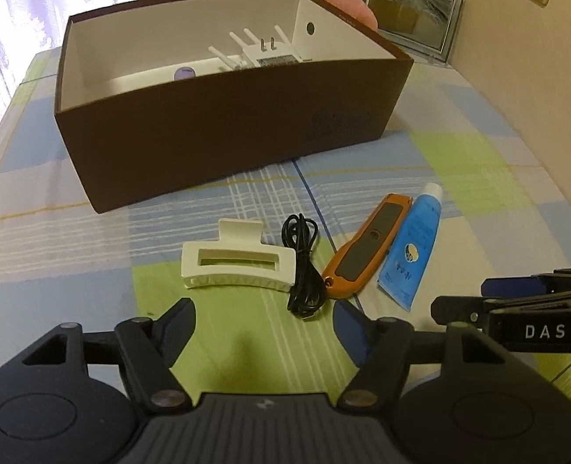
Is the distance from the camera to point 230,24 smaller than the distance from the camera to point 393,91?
no

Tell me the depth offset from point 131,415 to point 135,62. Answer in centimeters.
around 33.3 cm

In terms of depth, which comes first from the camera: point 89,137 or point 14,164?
point 89,137

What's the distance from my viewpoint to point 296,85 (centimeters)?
around 25.9 cm

